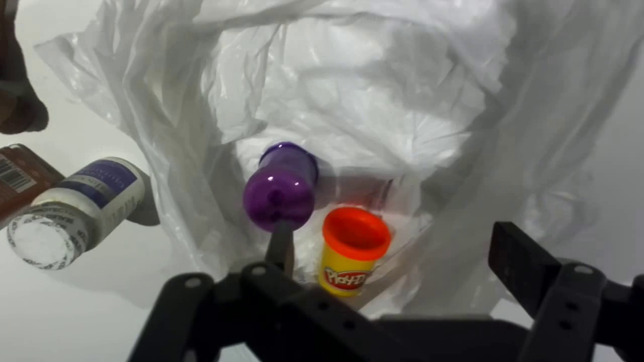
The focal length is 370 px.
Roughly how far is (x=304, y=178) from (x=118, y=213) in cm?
13.3

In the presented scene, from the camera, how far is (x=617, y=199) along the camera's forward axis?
0.285m

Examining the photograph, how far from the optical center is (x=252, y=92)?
0.247 meters

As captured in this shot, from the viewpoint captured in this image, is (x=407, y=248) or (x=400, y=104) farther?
(x=407, y=248)

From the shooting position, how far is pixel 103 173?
25.7 centimetres

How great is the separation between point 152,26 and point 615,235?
363 mm

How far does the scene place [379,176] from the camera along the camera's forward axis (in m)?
0.272

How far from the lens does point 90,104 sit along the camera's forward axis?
0.625 ft

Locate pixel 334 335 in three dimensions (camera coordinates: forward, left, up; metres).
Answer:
(0.081, -0.002, -0.033)

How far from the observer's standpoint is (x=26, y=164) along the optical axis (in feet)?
0.895

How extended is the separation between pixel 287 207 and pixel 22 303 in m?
0.316

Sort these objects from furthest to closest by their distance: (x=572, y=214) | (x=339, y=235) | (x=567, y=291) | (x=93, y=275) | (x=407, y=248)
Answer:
1. (x=93, y=275)
2. (x=407, y=248)
3. (x=339, y=235)
4. (x=572, y=214)
5. (x=567, y=291)

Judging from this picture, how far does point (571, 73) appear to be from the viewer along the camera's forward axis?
224 millimetres

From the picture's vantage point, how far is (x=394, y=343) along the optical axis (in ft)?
0.250

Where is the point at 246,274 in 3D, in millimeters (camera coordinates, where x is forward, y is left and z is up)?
(113, 23, -28)

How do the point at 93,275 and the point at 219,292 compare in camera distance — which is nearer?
the point at 219,292

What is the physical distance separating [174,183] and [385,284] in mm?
174

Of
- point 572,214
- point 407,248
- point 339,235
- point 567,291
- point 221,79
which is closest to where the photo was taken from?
point 567,291

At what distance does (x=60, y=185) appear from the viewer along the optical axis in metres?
0.236

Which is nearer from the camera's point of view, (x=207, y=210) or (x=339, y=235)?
(x=207, y=210)

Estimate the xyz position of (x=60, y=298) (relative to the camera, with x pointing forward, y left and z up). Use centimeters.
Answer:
(35.3, 25.2, -11.0)

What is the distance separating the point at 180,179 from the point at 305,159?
8.3 cm

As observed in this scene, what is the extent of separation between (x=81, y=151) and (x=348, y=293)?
23.2cm
